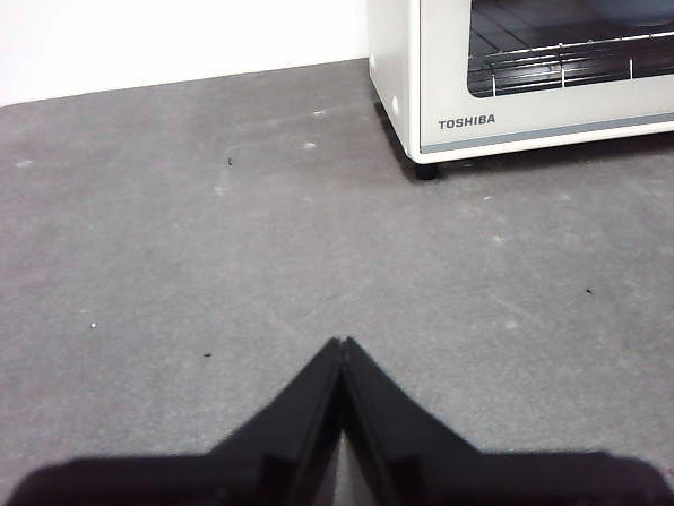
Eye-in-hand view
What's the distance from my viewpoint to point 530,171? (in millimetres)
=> Around 403mm
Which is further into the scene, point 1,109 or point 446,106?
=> Point 1,109
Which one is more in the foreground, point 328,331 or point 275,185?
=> Point 328,331
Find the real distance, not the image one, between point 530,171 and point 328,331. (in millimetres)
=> Around 225mm
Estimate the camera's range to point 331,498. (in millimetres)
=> Around 107mm
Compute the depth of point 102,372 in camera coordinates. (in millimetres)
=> Around 273mm
